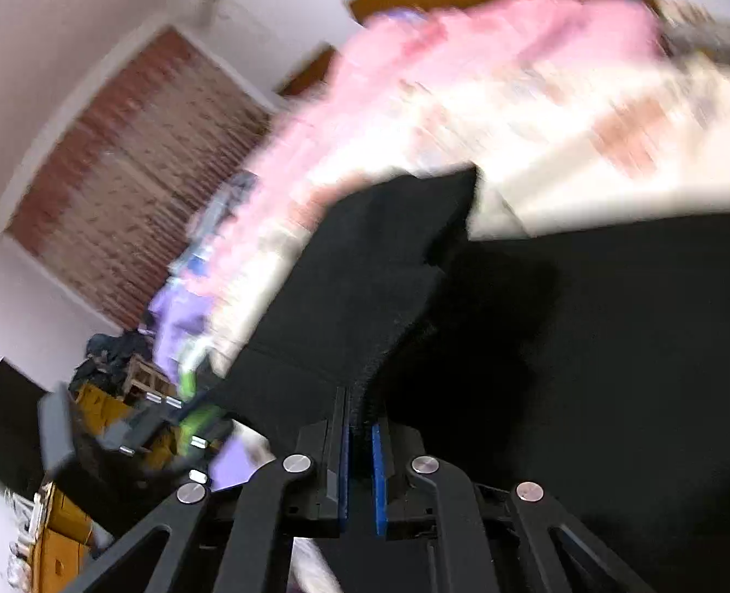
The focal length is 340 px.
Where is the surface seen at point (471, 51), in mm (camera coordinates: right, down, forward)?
(315, -721, 763)

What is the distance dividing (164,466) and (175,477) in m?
0.015

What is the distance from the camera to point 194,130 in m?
3.288

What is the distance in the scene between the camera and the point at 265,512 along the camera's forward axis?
0.059 meters

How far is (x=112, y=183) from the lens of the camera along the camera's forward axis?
291.6 cm

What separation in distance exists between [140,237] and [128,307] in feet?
2.768

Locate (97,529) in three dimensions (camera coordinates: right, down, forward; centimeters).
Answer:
(-20.4, 17.4, 14.9)

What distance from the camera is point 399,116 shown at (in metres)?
0.556

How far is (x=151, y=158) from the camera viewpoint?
3104 millimetres

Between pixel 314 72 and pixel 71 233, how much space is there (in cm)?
318.0

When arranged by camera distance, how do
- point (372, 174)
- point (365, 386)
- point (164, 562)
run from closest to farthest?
point (164, 562)
point (365, 386)
point (372, 174)

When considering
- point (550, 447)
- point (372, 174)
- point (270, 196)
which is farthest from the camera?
point (270, 196)

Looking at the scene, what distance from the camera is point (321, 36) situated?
6.970 ft

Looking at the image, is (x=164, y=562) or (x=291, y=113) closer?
(x=164, y=562)

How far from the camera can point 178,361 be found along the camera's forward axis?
27.47 inches

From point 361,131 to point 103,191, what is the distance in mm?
3825

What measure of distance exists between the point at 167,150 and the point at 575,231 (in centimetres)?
418.8

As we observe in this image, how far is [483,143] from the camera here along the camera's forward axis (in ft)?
1.060

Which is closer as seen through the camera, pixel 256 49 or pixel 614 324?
pixel 614 324

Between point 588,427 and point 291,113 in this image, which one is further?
point 291,113

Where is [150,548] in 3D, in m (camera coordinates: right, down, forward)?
(-0.045, 0.052, 0.045)

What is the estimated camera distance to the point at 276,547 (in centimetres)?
5.1

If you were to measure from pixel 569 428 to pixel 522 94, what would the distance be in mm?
383
